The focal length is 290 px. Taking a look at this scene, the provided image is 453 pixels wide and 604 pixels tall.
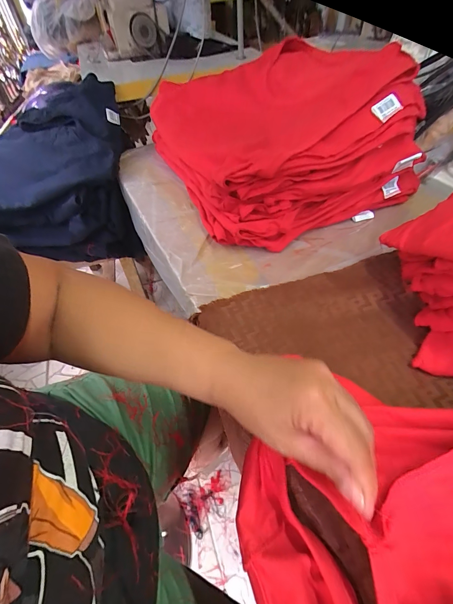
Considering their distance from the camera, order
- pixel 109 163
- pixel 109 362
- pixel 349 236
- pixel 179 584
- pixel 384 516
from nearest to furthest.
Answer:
1. pixel 384 516
2. pixel 109 362
3. pixel 179 584
4. pixel 349 236
5. pixel 109 163

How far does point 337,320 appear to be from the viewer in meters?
0.34

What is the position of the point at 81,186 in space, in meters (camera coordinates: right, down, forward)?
(-0.314, -0.249, 0.616)

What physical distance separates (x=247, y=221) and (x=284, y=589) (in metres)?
0.38

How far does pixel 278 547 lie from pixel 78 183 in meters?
0.69

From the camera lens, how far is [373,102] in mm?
416

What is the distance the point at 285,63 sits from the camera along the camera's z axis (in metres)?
0.58

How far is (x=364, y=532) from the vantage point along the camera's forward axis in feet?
0.59

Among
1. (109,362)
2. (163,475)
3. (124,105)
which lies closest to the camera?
(109,362)

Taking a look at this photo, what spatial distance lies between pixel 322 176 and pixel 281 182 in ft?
0.21

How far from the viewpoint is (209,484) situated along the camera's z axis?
0.81 meters

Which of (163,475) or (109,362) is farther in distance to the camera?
(163,475)

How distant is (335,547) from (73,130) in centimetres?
82.8

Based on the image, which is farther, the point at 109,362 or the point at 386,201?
the point at 386,201

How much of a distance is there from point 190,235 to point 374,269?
0.28m

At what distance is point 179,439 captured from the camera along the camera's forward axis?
1.341ft

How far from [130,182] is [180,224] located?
0.20 meters

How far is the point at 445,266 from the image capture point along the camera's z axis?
28.8 cm

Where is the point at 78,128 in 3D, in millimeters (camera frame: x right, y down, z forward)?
(-327, -383, 632)

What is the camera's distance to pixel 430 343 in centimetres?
30.5

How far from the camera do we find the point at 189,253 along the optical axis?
427mm

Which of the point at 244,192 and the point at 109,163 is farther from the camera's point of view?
the point at 109,163

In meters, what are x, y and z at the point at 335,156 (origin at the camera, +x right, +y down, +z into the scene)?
(0.154, -0.205, 0.404)
